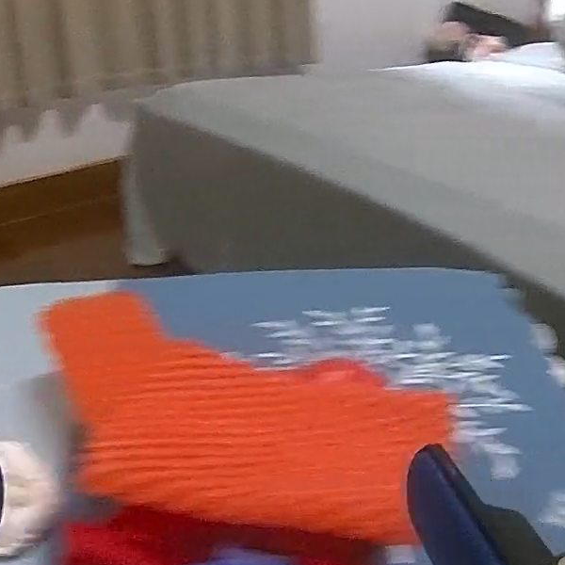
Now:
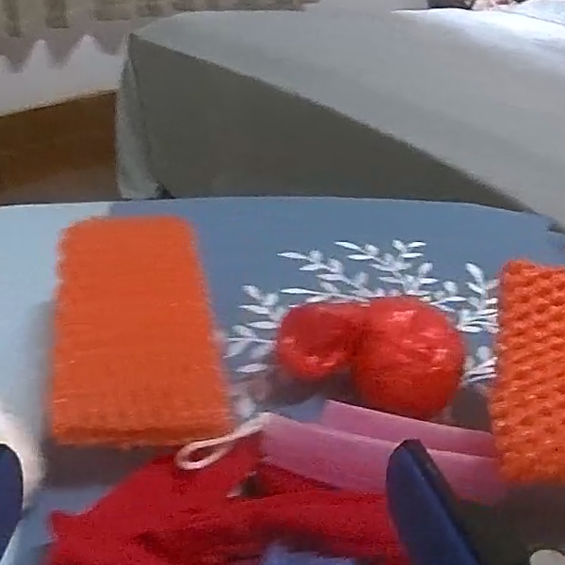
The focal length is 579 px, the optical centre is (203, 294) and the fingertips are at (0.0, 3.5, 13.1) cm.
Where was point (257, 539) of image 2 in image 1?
[220, 541]
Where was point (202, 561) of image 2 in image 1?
[177, 558]
